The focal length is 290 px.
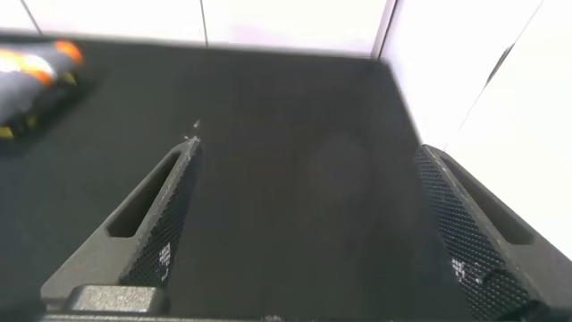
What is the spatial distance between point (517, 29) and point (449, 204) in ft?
1.076

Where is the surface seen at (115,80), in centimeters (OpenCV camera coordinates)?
(-34.1, -17.1, 58.4)

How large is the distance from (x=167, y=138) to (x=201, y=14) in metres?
0.353

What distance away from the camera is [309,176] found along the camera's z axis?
43.3 cm

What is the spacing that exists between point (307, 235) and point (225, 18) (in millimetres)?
540

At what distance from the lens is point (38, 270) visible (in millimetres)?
318

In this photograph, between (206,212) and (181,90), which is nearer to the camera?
(206,212)

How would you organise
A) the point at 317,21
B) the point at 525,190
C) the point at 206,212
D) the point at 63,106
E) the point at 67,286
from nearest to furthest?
1. the point at 67,286
2. the point at 525,190
3. the point at 206,212
4. the point at 63,106
5. the point at 317,21

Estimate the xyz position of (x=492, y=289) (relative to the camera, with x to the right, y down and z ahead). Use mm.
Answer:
(57, 34, 79)

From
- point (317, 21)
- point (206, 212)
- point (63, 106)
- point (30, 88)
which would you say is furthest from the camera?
point (317, 21)

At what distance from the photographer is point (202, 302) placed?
308mm

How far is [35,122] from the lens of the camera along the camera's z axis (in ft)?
1.582

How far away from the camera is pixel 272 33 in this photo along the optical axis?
0.680 m

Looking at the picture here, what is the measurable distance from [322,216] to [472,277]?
302 mm

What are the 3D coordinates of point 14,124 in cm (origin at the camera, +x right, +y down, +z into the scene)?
(-42.7, -6.3, 45.5)

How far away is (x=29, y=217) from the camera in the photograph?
14.30 inches

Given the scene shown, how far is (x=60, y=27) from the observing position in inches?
27.01

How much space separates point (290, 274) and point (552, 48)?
0.345 meters

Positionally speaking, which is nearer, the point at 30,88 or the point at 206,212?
the point at 206,212

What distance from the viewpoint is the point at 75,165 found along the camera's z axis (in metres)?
0.425

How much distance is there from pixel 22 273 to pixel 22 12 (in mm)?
670

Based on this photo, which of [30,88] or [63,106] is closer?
[30,88]

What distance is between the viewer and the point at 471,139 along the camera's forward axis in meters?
0.376
